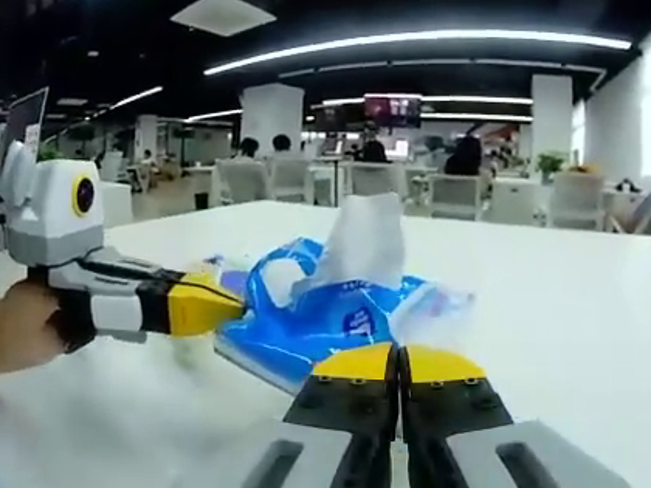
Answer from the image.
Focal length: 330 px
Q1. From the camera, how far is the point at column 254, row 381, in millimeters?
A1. 265mm

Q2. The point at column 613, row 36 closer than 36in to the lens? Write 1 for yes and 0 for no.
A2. 0

